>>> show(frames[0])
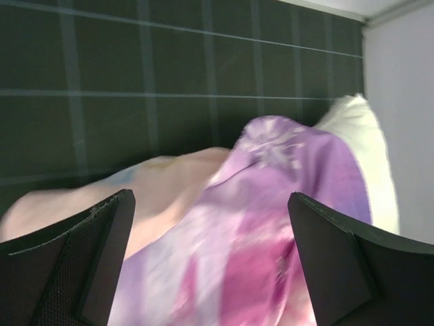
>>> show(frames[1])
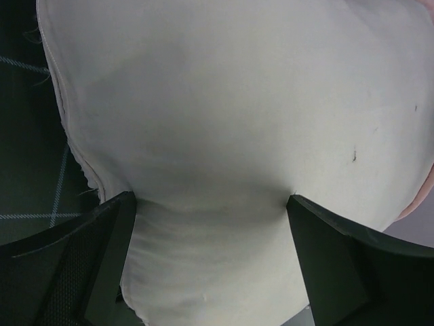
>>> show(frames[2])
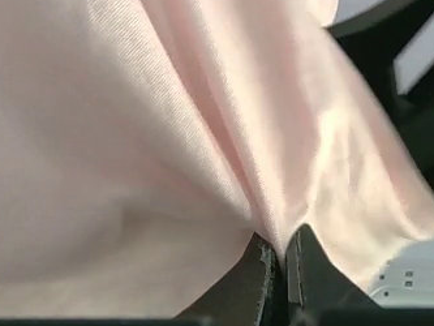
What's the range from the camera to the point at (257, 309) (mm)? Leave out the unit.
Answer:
78
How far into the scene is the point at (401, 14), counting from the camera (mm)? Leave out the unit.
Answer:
208
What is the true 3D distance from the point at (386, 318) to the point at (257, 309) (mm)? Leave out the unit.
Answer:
47
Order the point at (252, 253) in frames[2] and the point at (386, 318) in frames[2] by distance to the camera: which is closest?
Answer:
point at (386, 318) in frames[2]
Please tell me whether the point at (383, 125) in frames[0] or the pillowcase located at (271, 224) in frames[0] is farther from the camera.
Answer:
point at (383, 125) in frames[0]
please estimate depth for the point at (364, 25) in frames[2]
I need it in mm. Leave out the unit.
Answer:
214
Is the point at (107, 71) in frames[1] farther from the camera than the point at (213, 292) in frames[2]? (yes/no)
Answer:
Yes.
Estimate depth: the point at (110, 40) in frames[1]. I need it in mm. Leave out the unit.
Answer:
126
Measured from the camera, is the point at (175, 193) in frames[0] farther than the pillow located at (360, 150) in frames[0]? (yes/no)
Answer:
No.
